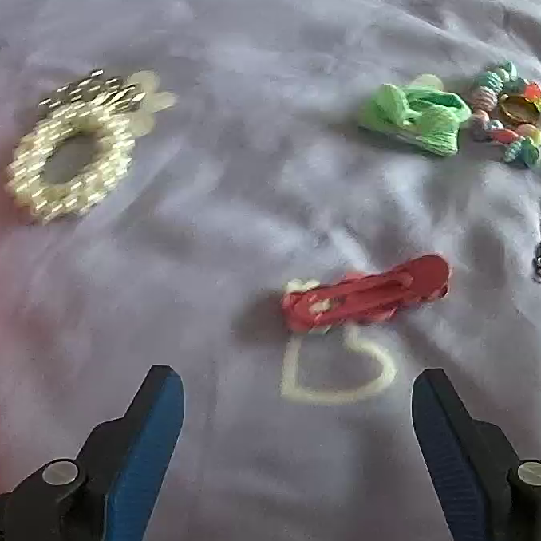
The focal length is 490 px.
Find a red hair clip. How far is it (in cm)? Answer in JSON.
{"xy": [357, 298], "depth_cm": 16.7}
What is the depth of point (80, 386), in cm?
15.0
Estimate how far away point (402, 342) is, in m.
0.16
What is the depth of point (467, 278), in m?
0.18
